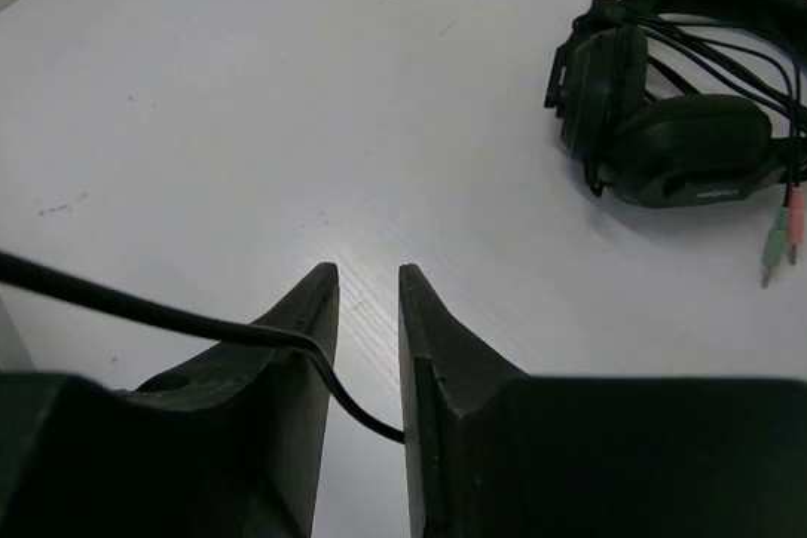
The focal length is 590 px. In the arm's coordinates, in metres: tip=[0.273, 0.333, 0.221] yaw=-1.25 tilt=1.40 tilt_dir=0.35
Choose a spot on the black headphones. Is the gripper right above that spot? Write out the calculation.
Black headphones: at (694, 147)
Where the gripper would land: (451, 419)
Error right in the picture ≈ 0.139 m
Error up in the picture ≈ 0.118 m
Picture right, in the arm's axes = (cos(yaw), sin(yaw)) = (cos(-1.25), sin(-1.25)) = (0.315, -0.949)
Picture up, in the arm's axes = (-sin(yaw), cos(yaw)) = (0.949, 0.315)
Move = error right · picture right + error up · picture up = 0.139 · (0.315, -0.949) + 0.118 · (0.949, 0.315) = (0.156, -0.095) m
Target = tip + move = (0.273, 0.333) + (0.156, -0.095) = (0.429, 0.238) m
Distance to move = √(0.156² + (-0.095)²) = 0.183 m
Lined up (within 0.02 m)? 0.183 ≥ 0.02, so no
